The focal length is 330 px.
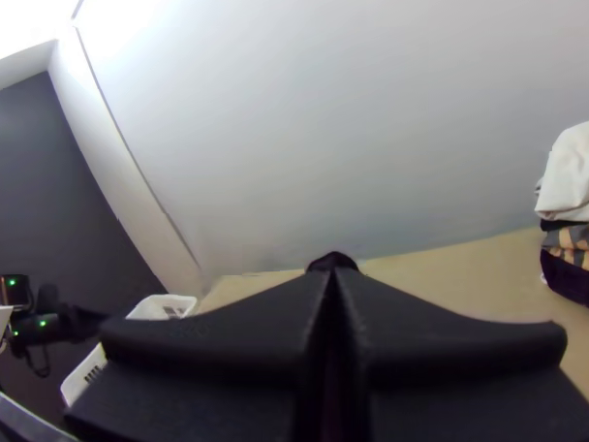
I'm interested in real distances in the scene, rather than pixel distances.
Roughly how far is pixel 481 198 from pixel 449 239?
0.14 m

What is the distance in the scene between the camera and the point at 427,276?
1.872 feet

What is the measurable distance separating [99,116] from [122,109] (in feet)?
0.77

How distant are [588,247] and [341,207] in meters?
0.62

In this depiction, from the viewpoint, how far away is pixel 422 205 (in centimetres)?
72.7

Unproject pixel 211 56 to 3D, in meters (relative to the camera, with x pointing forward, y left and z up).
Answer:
(0.794, 0.233, 0.429)

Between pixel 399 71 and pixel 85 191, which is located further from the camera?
pixel 85 191

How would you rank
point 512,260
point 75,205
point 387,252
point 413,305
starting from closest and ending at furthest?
1. point 413,305
2. point 512,260
3. point 387,252
4. point 75,205

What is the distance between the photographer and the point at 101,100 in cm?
119.3

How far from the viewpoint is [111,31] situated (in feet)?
3.12

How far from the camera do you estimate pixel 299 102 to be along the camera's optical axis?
0.74 meters

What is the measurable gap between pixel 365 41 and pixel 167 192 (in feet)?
3.15

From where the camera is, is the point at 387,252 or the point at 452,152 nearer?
the point at 452,152

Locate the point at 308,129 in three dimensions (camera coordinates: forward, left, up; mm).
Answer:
(771, -31, 217)

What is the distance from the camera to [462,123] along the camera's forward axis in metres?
0.58

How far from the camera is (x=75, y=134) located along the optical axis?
1.52 metres

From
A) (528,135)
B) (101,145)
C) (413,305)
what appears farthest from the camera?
(101,145)

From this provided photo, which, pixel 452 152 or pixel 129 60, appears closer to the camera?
pixel 452 152

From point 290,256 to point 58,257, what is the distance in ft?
4.22

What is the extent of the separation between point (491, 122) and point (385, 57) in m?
0.25

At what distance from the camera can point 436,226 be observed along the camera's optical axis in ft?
2.41

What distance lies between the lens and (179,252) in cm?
146.2

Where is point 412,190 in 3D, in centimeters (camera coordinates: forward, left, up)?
(72.1, -26.6, 6.7)
